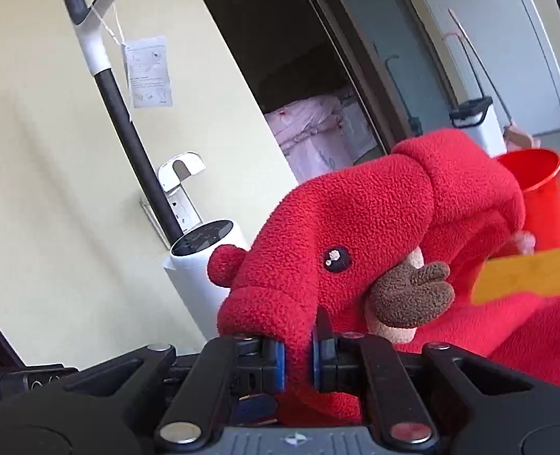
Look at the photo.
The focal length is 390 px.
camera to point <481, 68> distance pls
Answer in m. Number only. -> 1.981
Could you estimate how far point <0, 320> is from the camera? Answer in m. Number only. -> 0.519
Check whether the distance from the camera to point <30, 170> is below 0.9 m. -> yes
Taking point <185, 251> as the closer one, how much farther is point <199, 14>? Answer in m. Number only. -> 0.326
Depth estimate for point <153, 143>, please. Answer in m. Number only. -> 0.769
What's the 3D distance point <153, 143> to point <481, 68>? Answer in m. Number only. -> 2.051
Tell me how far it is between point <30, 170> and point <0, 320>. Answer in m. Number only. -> 0.265
